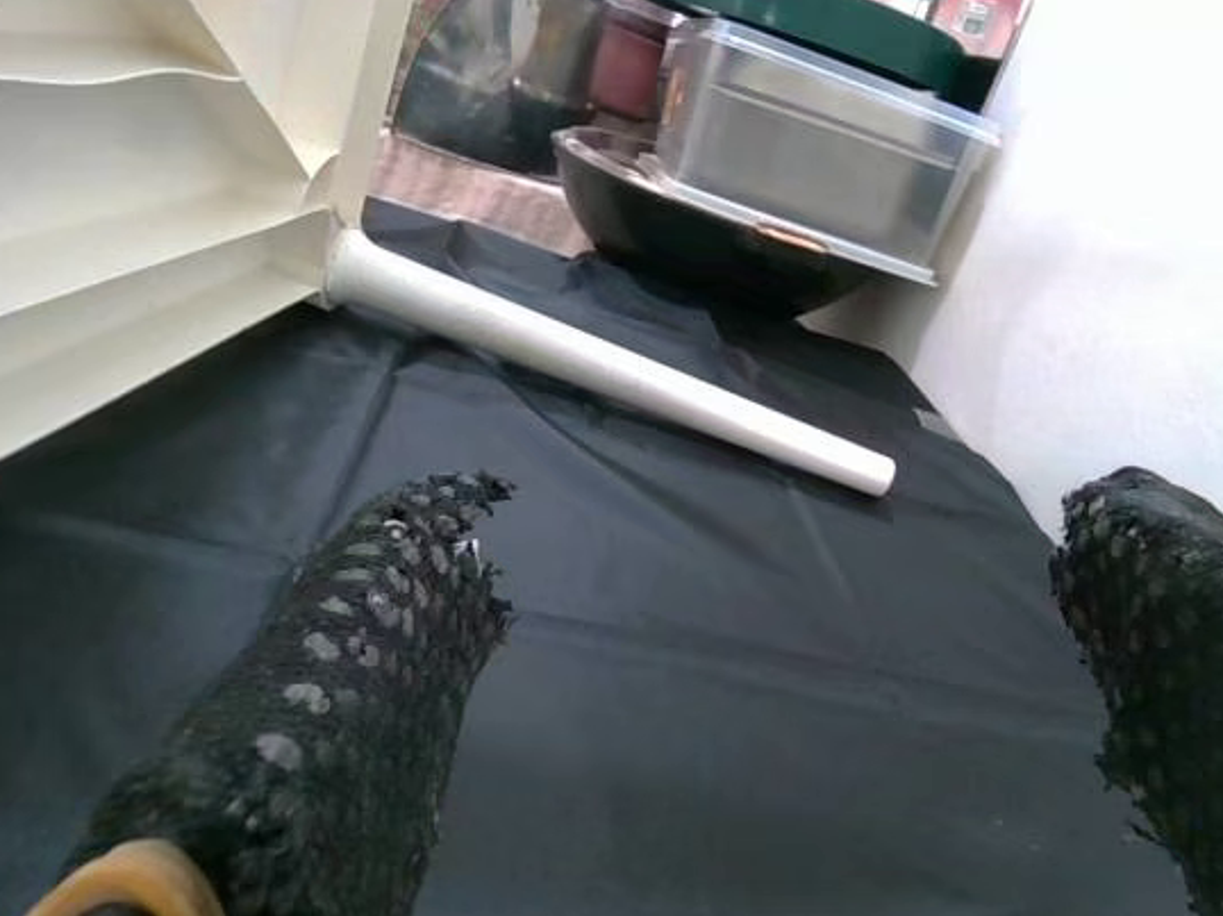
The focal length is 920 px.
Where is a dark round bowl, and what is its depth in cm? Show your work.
Position in the image: (771, 271)
Edges: (558, 161), (818, 306)
Apparent size = sqrt((818 - 558)**2 + (306 - 161)**2) = 298 px
Physical size ~ 29.2 cm
Depth = focal length * physical size / apparent size = 920 * 29.2 / 298 = 90.1 cm
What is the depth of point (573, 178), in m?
0.887
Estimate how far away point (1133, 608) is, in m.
0.085
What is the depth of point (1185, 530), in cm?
8.2
